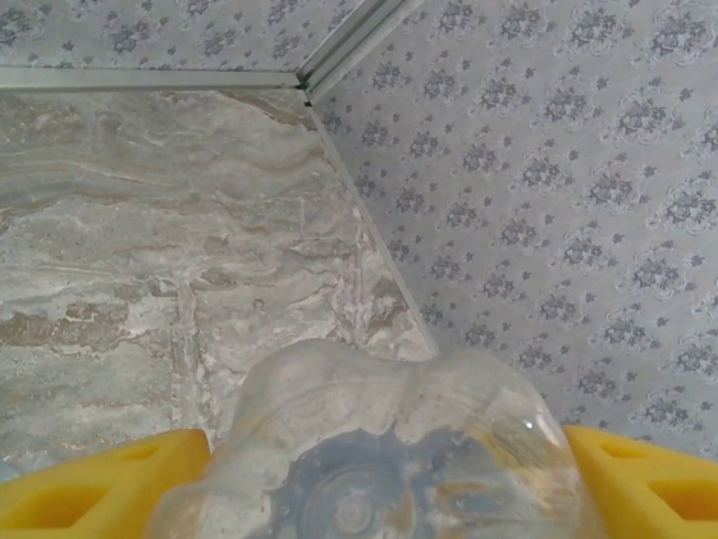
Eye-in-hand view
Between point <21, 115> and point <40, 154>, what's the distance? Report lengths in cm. 3.9 centimeters
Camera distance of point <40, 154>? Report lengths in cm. 45.1 centimeters
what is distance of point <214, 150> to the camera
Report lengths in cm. 58.7 centimeters
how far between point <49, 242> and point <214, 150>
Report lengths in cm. 21.8 centimeters
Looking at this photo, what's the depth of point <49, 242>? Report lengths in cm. 42.9 centimeters
